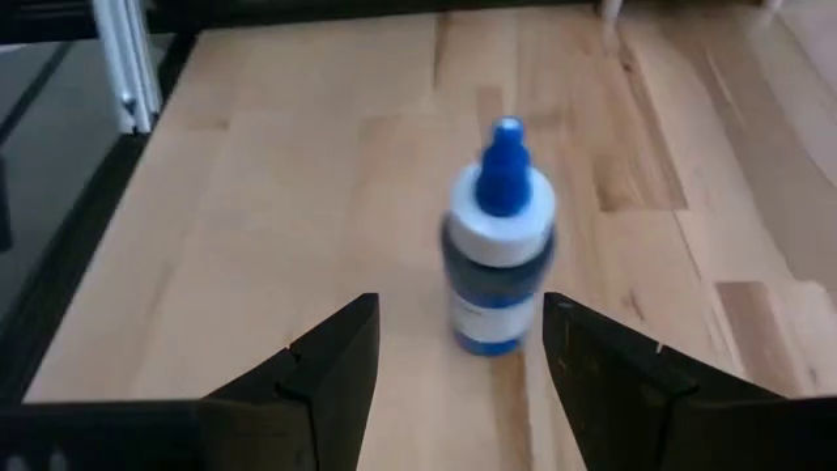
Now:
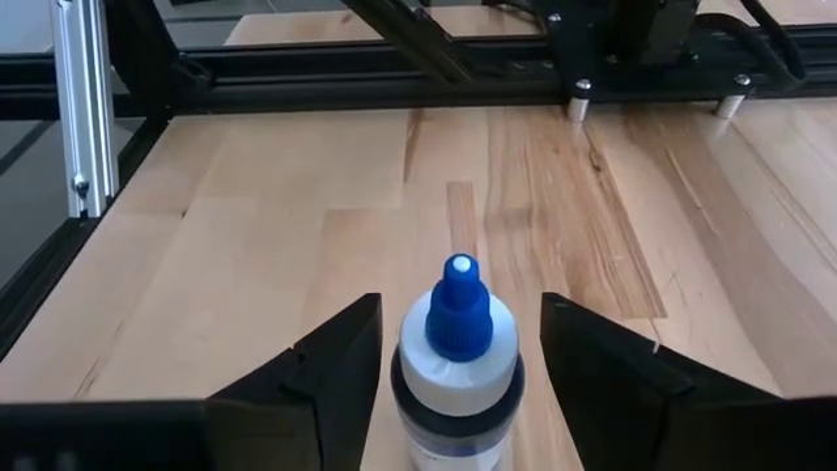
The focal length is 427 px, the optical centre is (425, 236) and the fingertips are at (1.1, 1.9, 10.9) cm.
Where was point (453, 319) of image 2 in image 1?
[499, 179]
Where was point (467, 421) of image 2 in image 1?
[503, 273]
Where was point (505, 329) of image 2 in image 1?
[543, 195]
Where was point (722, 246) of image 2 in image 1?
[749, 141]
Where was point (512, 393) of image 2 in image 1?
[543, 250]
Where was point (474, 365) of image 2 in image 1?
[514, 222]
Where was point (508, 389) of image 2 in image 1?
[540, 246]
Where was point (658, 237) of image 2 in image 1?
[686, 134]
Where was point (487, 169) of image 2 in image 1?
[516, 72]
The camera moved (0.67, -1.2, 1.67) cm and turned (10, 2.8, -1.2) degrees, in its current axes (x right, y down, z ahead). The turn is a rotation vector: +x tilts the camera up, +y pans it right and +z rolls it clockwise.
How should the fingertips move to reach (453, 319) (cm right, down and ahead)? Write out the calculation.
Match in image 1: (499, 179)
Lens distortion: small
With the camera's turn undone = (499, 179) rotated by (-10, -2.8, 1.2) degrees = (478, 255)
Disparity in y = 255 - 319 = -64 px
Pixels from centre = 255 - 236 = 19 px
Depth = (focal length * move down - pixels from centre * move ahead) / disparity = (427 * (-1.2) - 19 * 1.67) / (-64) = (-512.4 - 31.73) / (-64) = -544.13 / (-64) = 8.5 cm
Right of the camera = (x - centre x) * depth / focal length = (453 - 425) * 8.5 / 427 = 0.6 cm
Down from the camera = (y - centre y) * depth / focal length = (319 - 236) * 8.5 / 427 = 1.7 cm
Offset = (right, down, depth) - fingertips = (0.6, 1.7, 8.5) - (1.1, 1.9, 10.9) = (-0.5, -0.2, -2.4) cm
Between the fingers? maybe
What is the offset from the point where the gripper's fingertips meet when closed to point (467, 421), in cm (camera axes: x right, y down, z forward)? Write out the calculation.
Match in image 1: (503, 273)
Lens distortion: small
With the camera's turn undone = (503, 273) rotated by (-10, -2.8, 1.2) degrees = (482, 351)
Disparity in y = 351 - 421 = -70 px
Pixels from centre = 351 - 236 = 115 px
Depth = (focal length * move down - pixels from centre * move ahead) / disparity = (427 * (-1.2) - 115 * 1.67) / (-70) = (-512.4 - 192.05) / (-70) = -704.45 / (-70) = 10.1 cm
Right of the camera = (x - centre x) * depth / focal length = (467 - 425) * 10.1 / 427 = 1.0 cm
Down from the camera = (y - centre y) * depth / focal length = (421 - 236) * 10.1 / 427 = 4.4 cm
Offset = (right, down, depth) - fingertips = (1.0, 4.4, 10.1) - (1.1, 1.9, 10.9) = (-0.1, 2.5, -0.8) cm
Between the fingers? no
